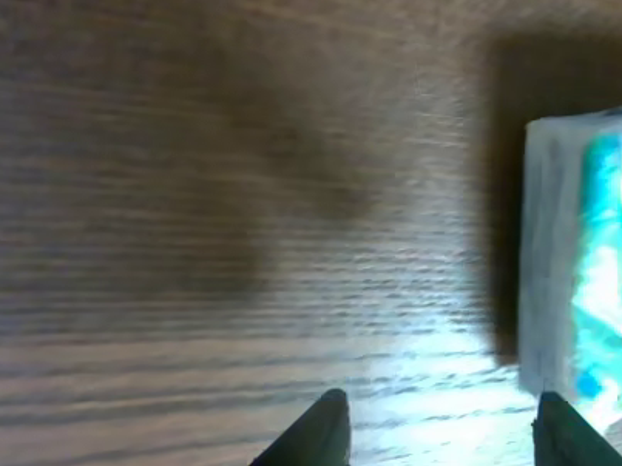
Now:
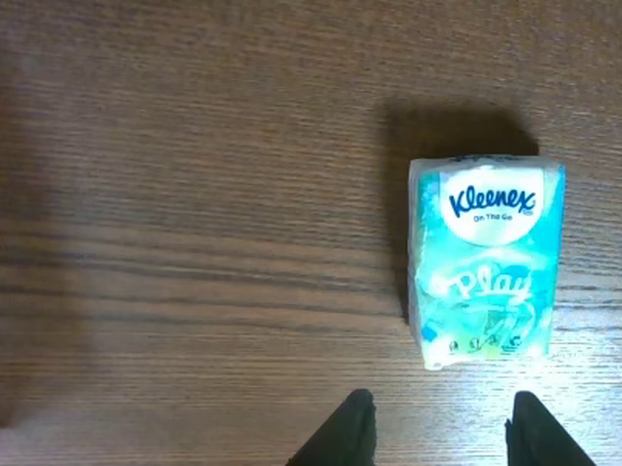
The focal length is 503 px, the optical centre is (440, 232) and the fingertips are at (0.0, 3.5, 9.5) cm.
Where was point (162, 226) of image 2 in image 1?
[69, 333]
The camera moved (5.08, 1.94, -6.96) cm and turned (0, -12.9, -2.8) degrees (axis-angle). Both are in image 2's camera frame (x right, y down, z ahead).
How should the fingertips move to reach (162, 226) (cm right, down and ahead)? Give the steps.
Same point in image 1: (69, 333)
Lens distortion: small
With the camera's turn undone = (69, 333) rotated by (0, 12.9, 2.8) degrees = (217, 307)
Shift in y = 307 - 226 = 81 px
Pixels from centre = 307 - 232 = 75 px
Depth = (focal length * move down - pixels from centre * move ahead) / shift = (503 * 1.94 - 75 * (-6.96)) / 81 = (975.82 - (-522)) / 81 = 1497.82 / 81 = 18.5 cm
Right of the camera = (x - centre x) * depth / focal length = (162 - 440) * 18.5 / 503 = -10.2 cm
Down from the camera = (y - centre y) * depth / focal length = (226 - 232) * 18.5 / 503 = -0.2 cm
From the fingertips = (right, down, depth) - fingertips = (-10.2, -0.2, 18.5) - (0.0, 3.5, 9.5) = (-10.2, -3.7, 9.0) cm
Would closing now pinch that exact spot? no
